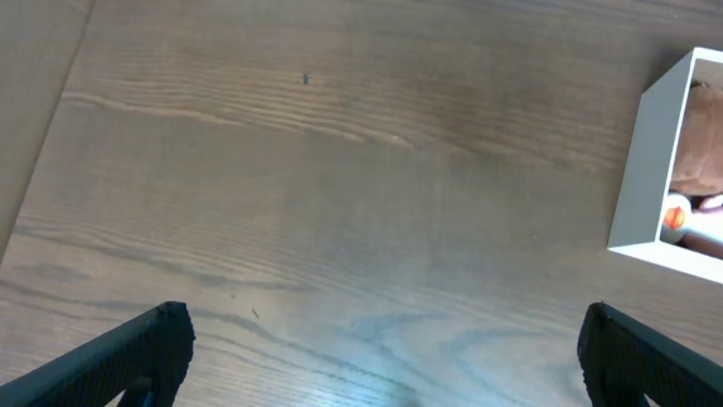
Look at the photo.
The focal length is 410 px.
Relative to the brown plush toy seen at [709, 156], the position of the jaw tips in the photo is lower.
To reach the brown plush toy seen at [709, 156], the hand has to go right.
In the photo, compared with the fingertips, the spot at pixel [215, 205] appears higher.
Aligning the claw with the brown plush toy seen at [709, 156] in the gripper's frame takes 0.30 metres to the right and 0.07 metres down.
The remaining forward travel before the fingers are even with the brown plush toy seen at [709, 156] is 0.27 metres.
